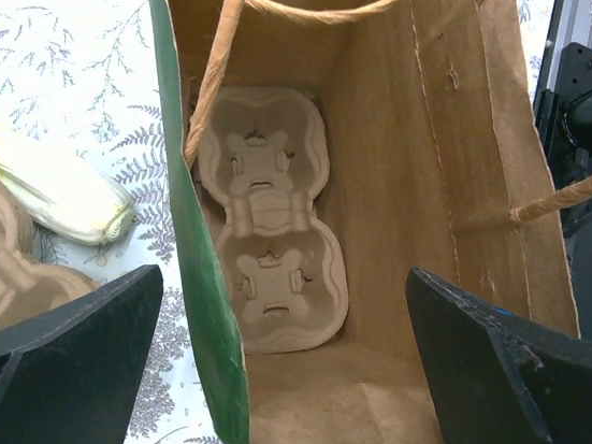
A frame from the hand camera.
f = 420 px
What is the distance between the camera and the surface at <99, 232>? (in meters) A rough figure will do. 0.31 meters.
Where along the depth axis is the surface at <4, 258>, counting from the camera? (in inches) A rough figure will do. 11 inches.
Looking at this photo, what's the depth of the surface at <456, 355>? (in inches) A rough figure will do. 4 inches.
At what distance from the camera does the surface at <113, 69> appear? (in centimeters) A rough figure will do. 38 centimeters.
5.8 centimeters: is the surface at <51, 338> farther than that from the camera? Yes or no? Yes.
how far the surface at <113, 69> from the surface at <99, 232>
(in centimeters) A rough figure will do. 16 centimeters.
